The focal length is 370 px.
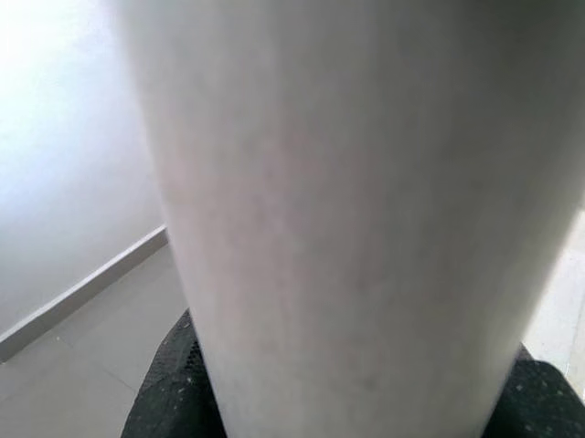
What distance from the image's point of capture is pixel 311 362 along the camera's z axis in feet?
0.19

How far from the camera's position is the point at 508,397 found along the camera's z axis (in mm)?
66

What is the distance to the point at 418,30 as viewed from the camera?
0.05m

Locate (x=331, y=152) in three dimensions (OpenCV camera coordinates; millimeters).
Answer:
(5, -8, 49)

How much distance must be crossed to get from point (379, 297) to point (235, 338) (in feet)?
0.08

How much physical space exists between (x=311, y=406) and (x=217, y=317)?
22 millimetres

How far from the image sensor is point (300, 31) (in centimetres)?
4.7

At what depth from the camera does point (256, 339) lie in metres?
0.06

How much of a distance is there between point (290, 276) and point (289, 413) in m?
0.03

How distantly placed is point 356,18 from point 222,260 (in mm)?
38

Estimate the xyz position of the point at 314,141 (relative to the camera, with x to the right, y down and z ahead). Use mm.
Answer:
(3, -10, 49)

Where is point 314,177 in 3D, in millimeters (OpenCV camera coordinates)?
(3, -5, 50)

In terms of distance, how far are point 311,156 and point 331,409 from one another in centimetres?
4.2

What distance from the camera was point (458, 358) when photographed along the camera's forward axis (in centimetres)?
5.9

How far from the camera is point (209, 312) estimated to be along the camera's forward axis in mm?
62

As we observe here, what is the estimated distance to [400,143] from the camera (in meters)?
0.05

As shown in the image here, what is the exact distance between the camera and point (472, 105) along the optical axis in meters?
0.05

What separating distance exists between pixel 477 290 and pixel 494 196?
0.01 metres
